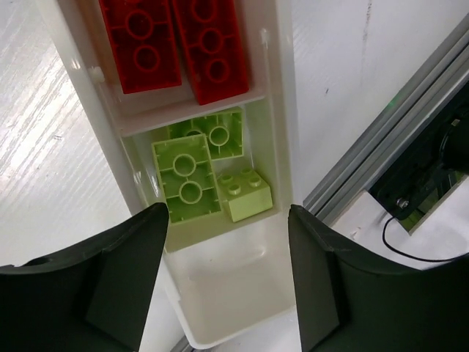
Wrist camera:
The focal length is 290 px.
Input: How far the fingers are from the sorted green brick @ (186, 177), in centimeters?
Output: 3.6 cm
